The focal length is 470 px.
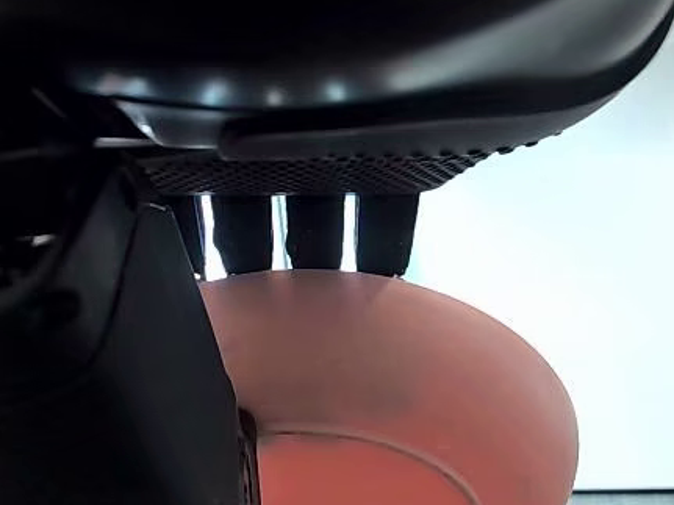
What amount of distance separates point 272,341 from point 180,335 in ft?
0.155

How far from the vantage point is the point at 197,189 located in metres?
0.080

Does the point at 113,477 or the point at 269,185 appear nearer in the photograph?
the point at 113,477

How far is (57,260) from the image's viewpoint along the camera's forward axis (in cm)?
4.2

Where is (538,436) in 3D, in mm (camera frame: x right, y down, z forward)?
(48, 44, 114)

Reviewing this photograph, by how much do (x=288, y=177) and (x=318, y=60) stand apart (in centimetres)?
3.3

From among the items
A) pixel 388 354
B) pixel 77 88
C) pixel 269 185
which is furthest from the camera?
pixel 388 354

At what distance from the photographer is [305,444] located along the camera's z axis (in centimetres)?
10.3

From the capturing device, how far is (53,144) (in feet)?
0.149

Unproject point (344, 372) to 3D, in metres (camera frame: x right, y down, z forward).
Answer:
(0.002, 0.027, 0.105)

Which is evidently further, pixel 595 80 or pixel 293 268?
pixel 293 268

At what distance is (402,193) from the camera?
0.100m

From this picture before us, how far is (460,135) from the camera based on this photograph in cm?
6.2

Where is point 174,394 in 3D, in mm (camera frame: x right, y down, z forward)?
(-21, 18, 58)

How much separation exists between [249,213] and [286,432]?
0.169 ft

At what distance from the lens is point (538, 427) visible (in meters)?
0.114

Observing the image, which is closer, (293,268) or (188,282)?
(188,282)

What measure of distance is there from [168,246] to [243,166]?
19mm

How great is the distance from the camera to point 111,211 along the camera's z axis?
0.160 ft

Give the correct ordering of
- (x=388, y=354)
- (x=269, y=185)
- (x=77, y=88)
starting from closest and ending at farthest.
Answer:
1. (x=77, y=88)
2. (x=269, y=185)
3. (x=388, y=354)

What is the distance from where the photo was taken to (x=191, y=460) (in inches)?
2.39

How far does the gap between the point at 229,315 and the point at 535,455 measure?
0.265ft
